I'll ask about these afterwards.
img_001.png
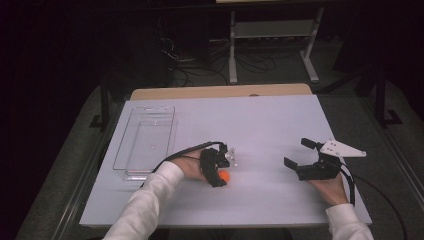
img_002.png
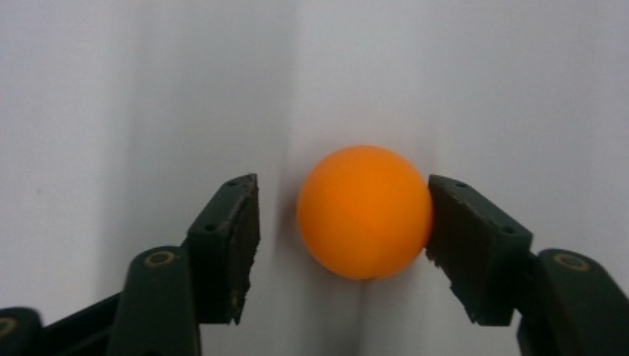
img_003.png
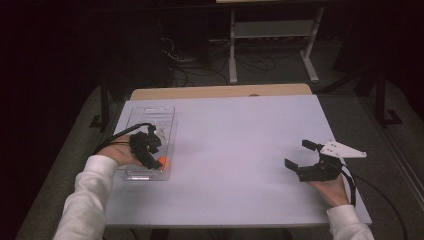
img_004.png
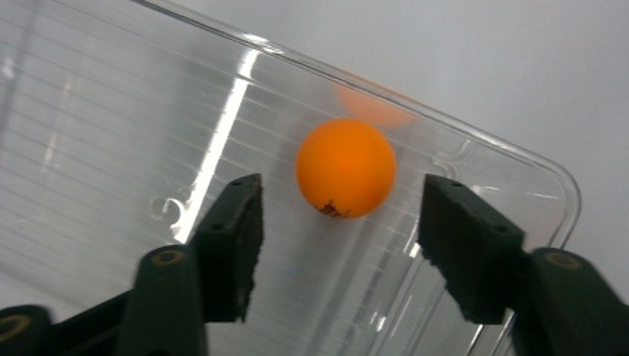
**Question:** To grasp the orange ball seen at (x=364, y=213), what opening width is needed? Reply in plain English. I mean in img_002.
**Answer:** To fit around the orange ball seen at (x=364, y=213), the fingers should spread 3.9 cm.

